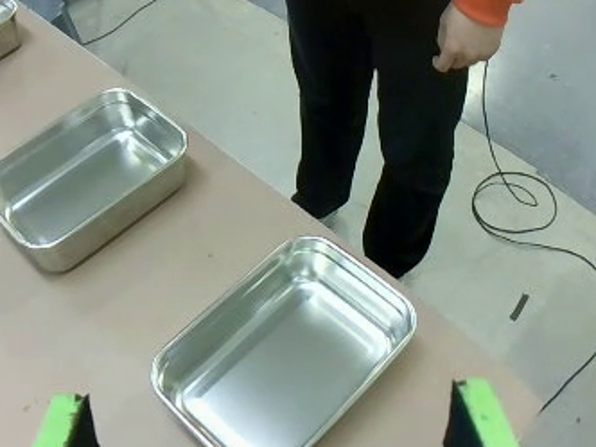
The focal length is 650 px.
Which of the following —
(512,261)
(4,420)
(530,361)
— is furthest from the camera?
(512,261)

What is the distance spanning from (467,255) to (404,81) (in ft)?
2.493

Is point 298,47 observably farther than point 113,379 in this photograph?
Yes

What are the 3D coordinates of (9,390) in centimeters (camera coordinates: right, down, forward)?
(-23.6, 13.9, 48.3)

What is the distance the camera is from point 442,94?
1051 millimetres

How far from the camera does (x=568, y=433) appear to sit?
1375 millimetres

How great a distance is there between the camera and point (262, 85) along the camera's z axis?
6.717ft

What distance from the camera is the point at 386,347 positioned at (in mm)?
522

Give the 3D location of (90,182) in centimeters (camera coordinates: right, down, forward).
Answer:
(-20.5, -4.1, 61.8)

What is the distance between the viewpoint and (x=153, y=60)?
6.989ft

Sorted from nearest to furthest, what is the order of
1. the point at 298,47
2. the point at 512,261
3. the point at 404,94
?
1. the point at 404,94
2. the point at 298,47
3. the point at 512,261

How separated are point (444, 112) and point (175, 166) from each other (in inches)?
25.58

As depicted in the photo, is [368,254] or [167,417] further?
[368,254]

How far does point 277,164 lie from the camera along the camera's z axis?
1.842 meters

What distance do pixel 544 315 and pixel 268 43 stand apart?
50.26 inches

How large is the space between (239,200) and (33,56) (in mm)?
354

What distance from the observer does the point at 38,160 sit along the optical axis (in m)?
0.596

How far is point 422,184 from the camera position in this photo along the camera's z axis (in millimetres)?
1262

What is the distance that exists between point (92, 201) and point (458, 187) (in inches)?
54.09

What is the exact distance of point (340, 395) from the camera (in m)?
0.500

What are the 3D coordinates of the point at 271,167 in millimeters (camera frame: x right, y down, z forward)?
(-73, -158, 1836)

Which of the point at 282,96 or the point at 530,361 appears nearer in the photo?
the point at 530,361

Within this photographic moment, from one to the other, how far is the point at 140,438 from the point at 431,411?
0.751 ft
